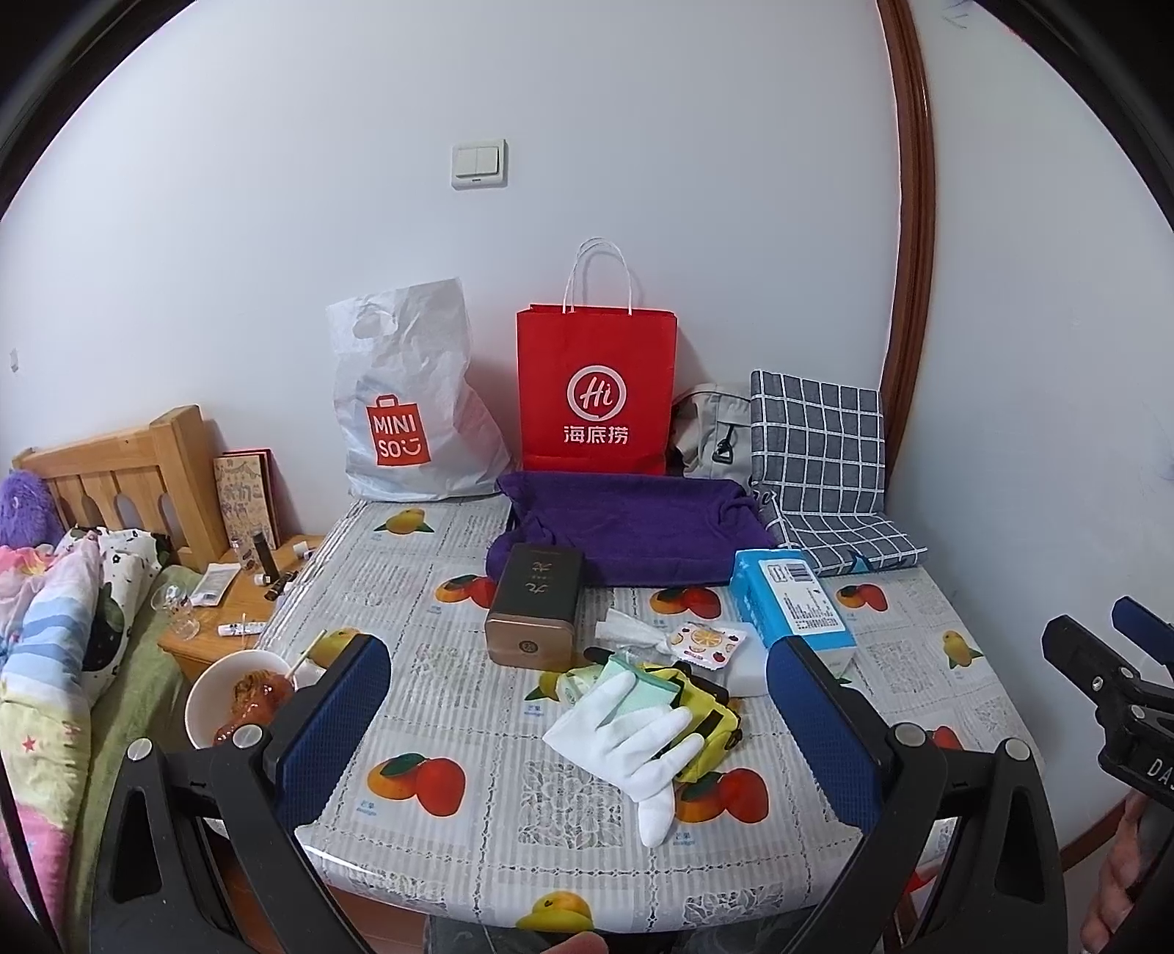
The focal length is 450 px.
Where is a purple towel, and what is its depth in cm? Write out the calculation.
Position in the image: (642, 531)
Opposite edges: (515, 526), (770, 535)
Span in pixels = √((770 - 515)² + (535 - 526)²) = 255 px
True span ≈ 34.0 cm
Depth = focal length · true span / span in pixels = 450 · 34.0 / 255 = 60.0 cm
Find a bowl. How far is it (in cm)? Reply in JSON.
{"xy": [221, 677], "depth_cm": 30.0}
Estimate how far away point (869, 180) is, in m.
0.541
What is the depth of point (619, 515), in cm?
64.3
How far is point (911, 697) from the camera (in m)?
0.357
